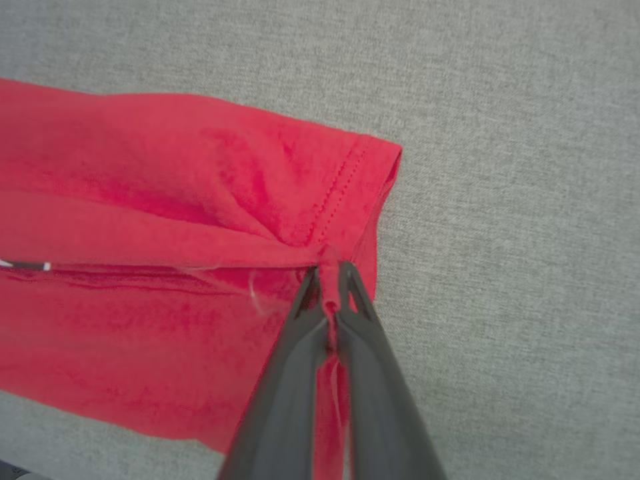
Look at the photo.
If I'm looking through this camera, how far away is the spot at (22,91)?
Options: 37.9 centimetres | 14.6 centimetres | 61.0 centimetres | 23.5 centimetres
14.6 centimetres
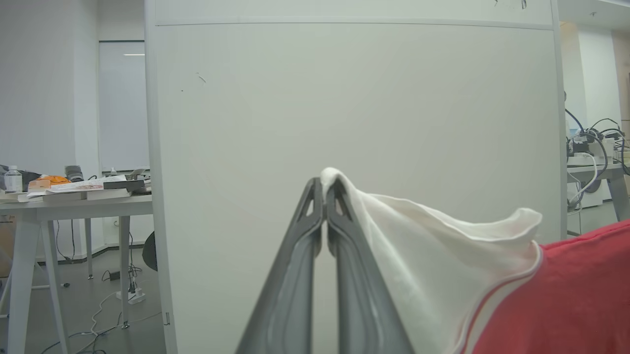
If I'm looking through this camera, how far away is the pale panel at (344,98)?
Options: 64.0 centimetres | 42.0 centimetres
64.0 centimetres
